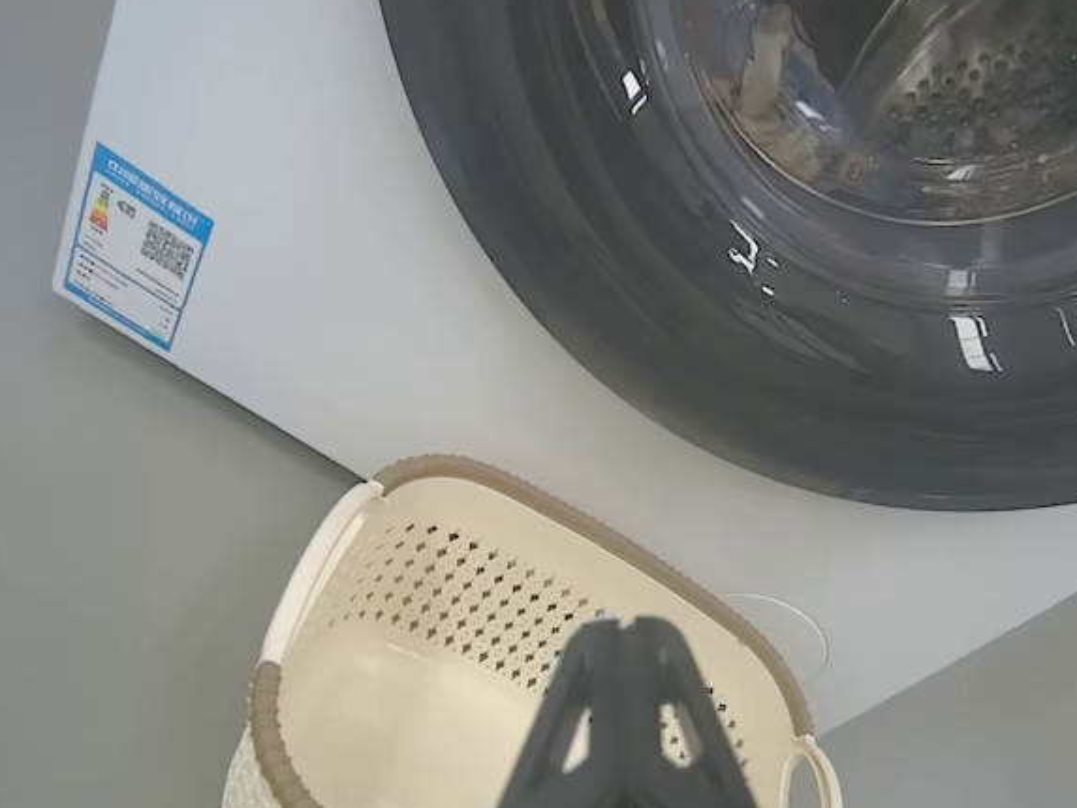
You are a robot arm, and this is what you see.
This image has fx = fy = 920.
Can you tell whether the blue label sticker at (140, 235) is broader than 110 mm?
No
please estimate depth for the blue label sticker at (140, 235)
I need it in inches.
18.1
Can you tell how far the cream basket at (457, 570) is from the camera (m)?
0.501
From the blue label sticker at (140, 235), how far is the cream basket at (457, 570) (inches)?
9.3
